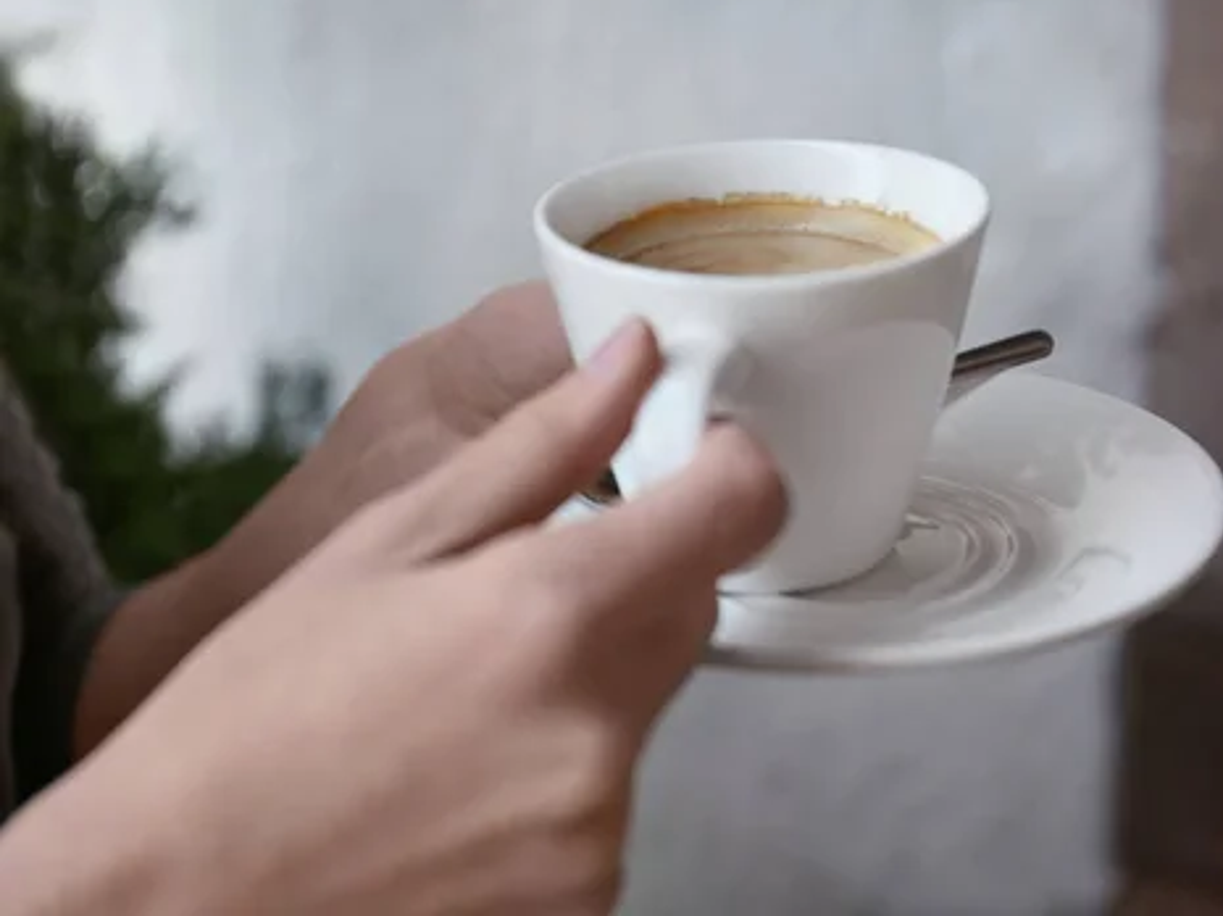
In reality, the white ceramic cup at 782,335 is 9 cm wide.
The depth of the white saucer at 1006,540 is 52 cm.
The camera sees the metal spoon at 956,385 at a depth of 54 cm.
